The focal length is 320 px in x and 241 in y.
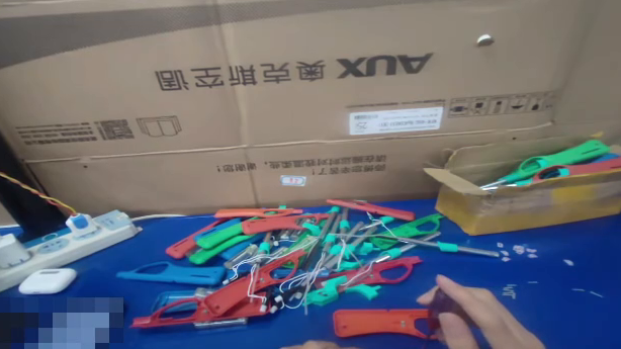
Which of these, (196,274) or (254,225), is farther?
(254,225)

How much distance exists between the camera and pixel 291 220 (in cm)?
53.2

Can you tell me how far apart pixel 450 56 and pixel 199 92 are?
359 millimetres

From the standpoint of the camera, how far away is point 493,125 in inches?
20.91

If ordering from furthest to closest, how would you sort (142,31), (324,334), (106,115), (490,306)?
(106,115) → (142,31) → (324,334) → (490,306)

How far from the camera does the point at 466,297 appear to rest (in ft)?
0.777

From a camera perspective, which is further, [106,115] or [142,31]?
[106,115]

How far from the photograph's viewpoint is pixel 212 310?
14.60 inches

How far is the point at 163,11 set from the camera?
386 mm

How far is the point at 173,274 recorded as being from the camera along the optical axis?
17.27 inches

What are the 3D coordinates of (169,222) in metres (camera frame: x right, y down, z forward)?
(-0.251, 0.112, 0.569)

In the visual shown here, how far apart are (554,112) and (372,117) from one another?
0.302 m

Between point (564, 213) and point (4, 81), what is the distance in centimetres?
84.0

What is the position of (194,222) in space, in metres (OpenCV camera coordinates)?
(-0.203, 0.110, 0.559)

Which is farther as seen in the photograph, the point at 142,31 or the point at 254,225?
the point at 254,225

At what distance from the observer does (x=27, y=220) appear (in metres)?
0.553

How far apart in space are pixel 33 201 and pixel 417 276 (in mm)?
633

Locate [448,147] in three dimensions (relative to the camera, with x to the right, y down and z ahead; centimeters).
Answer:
(23.0, -6.0, 55.4)

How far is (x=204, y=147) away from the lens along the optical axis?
512 millimetres

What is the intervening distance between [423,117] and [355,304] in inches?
14.27

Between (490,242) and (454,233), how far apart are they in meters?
0.048

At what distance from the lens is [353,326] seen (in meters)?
0.359

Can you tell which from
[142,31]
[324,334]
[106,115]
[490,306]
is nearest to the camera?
[490,306]
